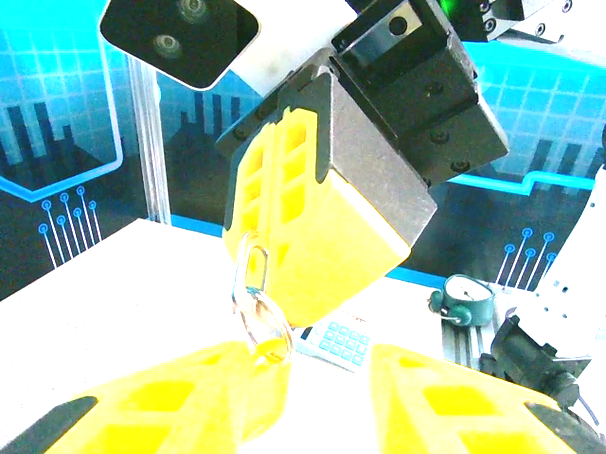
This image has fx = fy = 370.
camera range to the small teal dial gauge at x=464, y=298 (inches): 24.4
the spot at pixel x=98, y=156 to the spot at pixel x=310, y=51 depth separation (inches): 23.3
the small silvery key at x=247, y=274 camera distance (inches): 4.1
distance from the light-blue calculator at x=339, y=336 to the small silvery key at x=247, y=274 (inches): 19.2
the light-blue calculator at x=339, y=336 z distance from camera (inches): 22.1
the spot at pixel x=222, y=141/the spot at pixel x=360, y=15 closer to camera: spot at pixel x=360, y=15
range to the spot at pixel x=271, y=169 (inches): 4.5
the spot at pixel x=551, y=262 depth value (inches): 27.0
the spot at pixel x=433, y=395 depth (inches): 2.7
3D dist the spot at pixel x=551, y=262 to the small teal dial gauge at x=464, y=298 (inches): 8.3
